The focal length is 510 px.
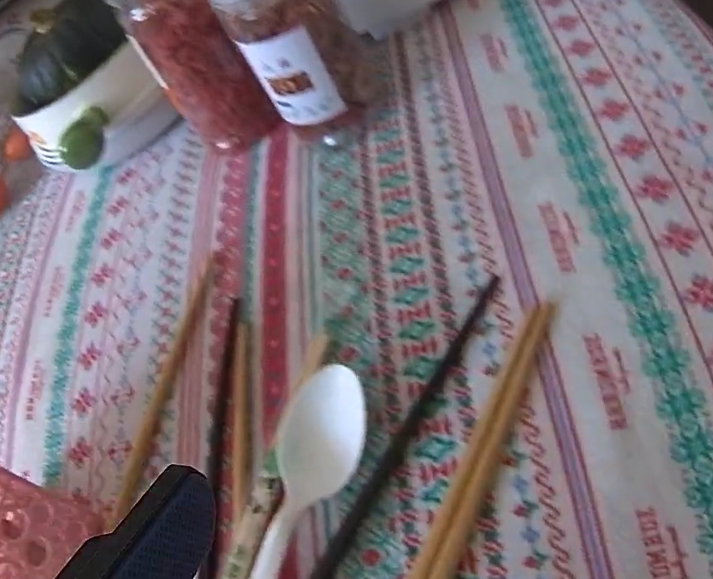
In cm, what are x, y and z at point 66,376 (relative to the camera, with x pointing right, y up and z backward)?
(-17.1, -5.0, -32.9)

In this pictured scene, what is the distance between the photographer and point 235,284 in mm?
313

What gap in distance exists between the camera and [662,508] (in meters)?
0.175

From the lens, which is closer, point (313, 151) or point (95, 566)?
point (95, 566)

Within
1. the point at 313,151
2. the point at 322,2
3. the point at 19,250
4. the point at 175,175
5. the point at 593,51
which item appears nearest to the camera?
the point at 322,2

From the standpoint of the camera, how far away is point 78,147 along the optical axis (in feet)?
1.119

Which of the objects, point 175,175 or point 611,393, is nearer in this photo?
point 611,393

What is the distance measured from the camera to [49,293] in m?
0.378

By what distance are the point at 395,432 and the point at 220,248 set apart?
15.3cm

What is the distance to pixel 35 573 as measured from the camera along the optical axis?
0.223m

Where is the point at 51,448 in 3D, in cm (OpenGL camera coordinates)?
(-17.5, -8.7, -30.7)

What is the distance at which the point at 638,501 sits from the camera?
0.180 meters

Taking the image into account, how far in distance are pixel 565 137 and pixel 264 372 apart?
18.0 cm

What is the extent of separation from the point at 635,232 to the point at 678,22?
0.507ft

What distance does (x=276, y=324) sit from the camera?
0.288 metres

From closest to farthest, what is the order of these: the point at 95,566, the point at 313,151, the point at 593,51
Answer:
the point at 95,566 → the point at 593,51 → the point at 313,151

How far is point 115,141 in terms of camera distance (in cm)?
39.0

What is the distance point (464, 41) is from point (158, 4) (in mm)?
182

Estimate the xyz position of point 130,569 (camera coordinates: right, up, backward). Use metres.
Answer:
(-0.037, -0.042, -0.084)

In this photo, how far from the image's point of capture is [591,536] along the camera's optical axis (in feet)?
0.595

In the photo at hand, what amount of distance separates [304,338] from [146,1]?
0.196 meters

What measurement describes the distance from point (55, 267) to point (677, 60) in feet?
1.338

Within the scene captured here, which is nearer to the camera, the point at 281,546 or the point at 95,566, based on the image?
the point at 95,566
